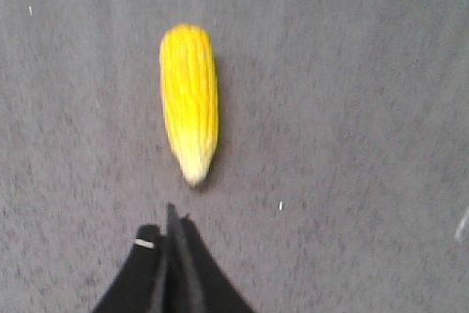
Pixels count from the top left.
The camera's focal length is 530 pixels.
What's the grasp width for the corn? Roughly is fine. Approximately 45 millimetres.
From this vantage point, how far off is the corn? Roughly is fine. Approximately 460 millimetres.
